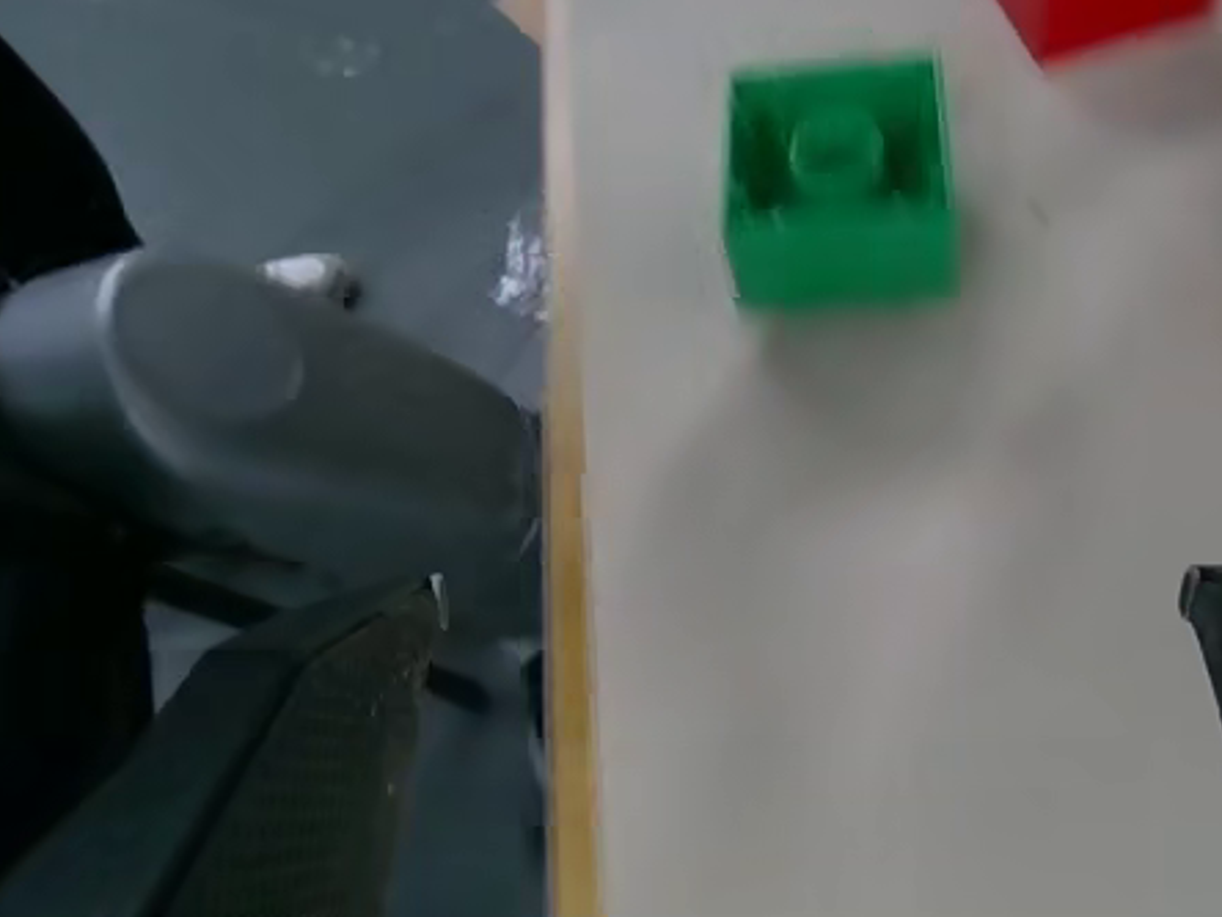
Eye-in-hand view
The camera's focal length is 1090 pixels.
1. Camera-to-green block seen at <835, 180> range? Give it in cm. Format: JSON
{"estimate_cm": 16.2}
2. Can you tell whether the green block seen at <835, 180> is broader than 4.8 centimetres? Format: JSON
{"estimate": false}
